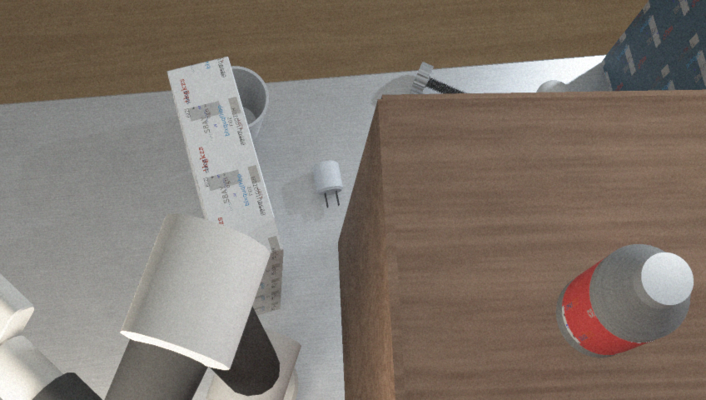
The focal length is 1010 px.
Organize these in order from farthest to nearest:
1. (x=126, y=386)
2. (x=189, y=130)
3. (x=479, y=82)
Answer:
(x=479, y=82) > (x=189, y=130) > (x=126, y=386)

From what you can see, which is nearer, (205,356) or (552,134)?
(205,356)

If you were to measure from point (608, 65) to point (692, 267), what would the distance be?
0.548m

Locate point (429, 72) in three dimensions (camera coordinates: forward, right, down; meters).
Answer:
(1.156, 0.088, -0.147)

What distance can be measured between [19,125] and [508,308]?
26.97 inches

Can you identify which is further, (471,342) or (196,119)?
(196,119)

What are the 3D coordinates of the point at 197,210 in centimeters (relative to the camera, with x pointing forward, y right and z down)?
(112.9, -17.4, 1.2)

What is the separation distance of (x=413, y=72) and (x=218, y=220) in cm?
44.3

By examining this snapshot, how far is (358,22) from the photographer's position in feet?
7.065

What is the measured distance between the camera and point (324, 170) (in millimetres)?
1125

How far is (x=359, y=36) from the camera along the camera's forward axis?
2145mm

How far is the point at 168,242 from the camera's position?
1.919 ft

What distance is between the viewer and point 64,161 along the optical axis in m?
1.132

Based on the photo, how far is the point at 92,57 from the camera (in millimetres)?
2084

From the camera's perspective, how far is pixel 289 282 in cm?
111.5

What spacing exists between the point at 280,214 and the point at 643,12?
0.453m

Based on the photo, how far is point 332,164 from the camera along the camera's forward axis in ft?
3.701
